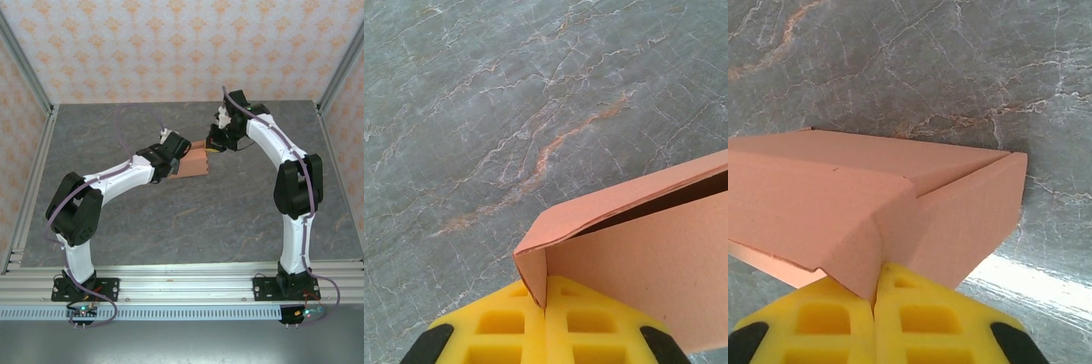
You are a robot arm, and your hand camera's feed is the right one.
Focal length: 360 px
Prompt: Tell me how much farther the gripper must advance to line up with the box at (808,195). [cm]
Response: 1.0

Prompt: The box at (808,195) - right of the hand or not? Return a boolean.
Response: False

